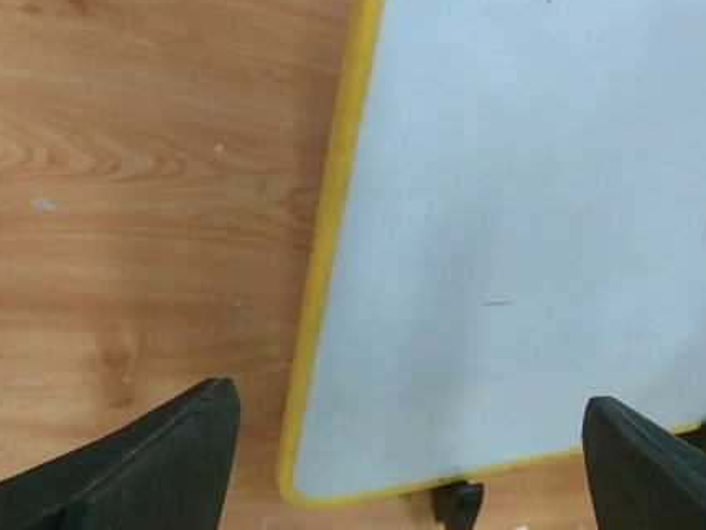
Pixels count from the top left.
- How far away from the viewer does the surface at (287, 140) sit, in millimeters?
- 368 millimeters.
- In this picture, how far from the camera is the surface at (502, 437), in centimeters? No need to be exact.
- 30 centimeters.
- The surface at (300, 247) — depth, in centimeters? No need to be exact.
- 35 centimeters.
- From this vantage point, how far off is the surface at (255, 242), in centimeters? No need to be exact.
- 35 centimeters.
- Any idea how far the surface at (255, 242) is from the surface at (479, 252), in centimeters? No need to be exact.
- 15 centimeters.
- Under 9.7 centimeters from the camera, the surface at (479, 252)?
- No.
